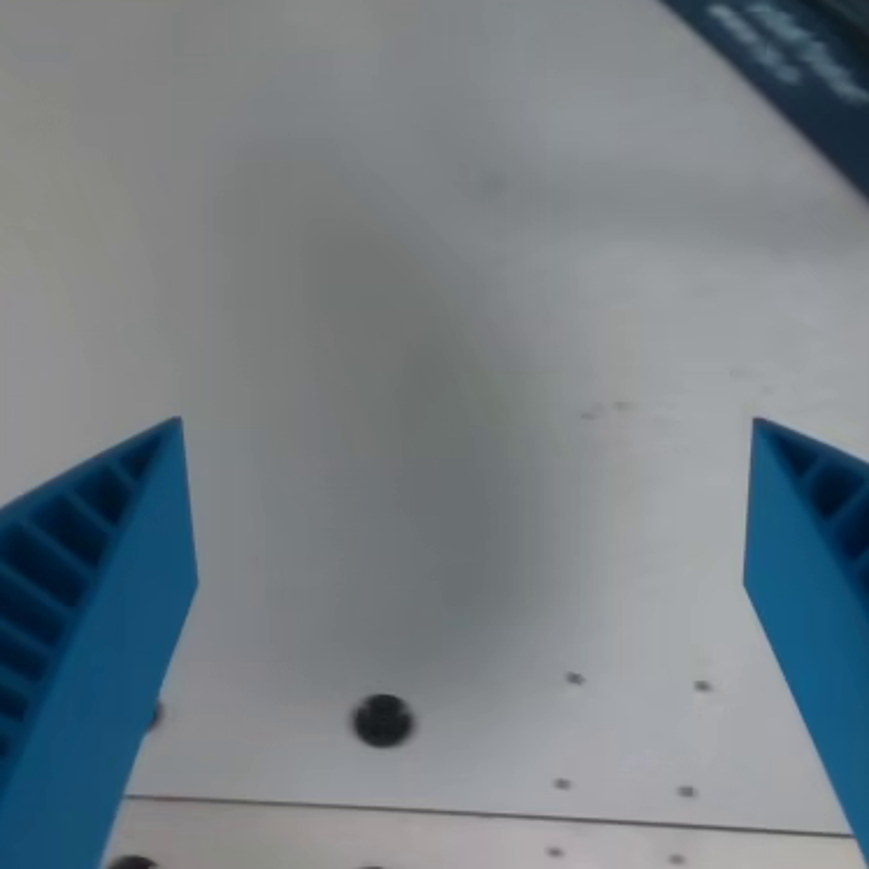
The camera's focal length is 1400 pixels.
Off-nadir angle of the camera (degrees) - 25 degrees
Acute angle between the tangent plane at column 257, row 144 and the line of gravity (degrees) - 90 degrees
